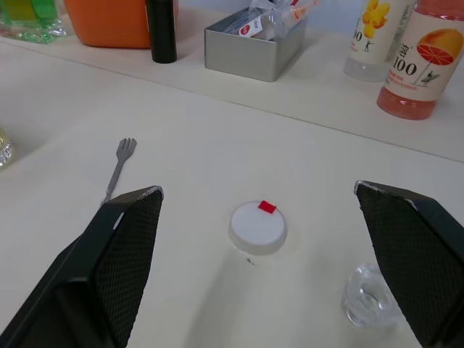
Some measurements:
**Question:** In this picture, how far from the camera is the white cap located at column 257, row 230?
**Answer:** Looks like 18.9 cm.

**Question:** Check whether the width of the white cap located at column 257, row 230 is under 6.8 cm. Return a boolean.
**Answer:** true

